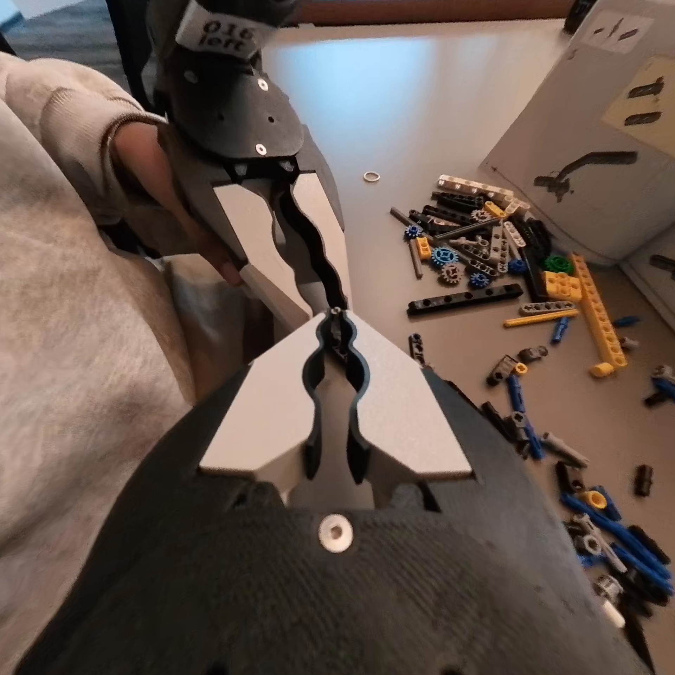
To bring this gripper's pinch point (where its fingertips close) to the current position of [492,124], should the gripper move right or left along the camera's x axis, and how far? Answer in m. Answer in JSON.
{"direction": "right", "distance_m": 0.189}

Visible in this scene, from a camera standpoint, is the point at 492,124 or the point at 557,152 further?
the point at 492,124

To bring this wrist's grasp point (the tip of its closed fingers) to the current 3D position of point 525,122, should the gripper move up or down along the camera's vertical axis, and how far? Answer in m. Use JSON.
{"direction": "up", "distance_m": 0.187}

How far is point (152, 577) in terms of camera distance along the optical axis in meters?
0.045

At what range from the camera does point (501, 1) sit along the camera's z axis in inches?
21.41

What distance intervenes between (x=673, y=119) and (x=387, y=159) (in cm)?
21.1

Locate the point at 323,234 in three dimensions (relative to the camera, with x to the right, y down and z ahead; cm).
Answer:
(-0.8, -6.3, 17.4)

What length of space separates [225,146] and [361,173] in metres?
0.185

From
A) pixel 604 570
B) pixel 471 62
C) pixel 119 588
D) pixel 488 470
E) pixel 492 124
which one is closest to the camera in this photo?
pixel 119 588

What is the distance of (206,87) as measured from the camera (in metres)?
0.142

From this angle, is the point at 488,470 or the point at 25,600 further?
the point at 25,600

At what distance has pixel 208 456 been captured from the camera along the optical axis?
66 mm

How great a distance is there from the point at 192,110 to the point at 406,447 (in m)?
0.175

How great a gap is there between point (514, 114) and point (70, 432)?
1.718 feet

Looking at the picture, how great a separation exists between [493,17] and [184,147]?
783mm

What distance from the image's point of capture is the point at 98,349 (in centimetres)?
13.5

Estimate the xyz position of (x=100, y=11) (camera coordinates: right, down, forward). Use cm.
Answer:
(-223.0, -306.5, 265.9)

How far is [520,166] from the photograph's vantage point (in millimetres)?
267

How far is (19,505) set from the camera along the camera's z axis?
103mm

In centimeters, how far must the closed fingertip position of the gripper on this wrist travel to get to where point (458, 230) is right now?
14.8

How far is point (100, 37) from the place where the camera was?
7.572ft

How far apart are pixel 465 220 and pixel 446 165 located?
0.098m

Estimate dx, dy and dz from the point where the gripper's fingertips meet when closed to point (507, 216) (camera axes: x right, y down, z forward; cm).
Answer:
(15.2, -9.4, 10.1)

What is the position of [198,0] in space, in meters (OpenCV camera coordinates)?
(-0.053, -0.128, 0.108)

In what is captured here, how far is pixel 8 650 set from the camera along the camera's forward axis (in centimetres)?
9.9

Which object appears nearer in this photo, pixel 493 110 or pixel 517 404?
pixel 517 404

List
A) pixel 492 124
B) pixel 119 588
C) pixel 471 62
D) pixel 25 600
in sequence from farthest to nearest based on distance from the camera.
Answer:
pixel 471 62, pixel 492 124, pixel 25 600, pixel 119 588
